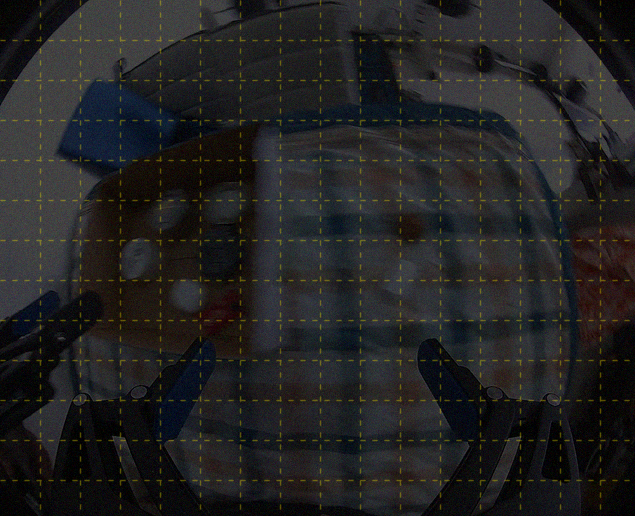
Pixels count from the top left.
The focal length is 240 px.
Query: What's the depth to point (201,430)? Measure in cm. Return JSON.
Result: {"value_cm": 28.9}
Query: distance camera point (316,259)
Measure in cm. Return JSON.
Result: {"value_cm": 31.3}
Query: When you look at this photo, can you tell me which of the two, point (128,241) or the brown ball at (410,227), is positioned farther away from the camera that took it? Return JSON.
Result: {"value": "point (128,241)"}
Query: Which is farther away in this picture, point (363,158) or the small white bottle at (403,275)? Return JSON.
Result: {"value": "point (363,158)"}
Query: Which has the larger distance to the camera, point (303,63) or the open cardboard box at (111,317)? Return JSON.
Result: {"value": "point (303,63)"}
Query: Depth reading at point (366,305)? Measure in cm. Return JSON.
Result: {"value_cm": 29.3}
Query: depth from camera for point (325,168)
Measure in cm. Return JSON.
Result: {"value_cm": 33.5}
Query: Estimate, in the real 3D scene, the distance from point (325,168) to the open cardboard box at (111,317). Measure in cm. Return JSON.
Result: {"value_cm": 44.0}
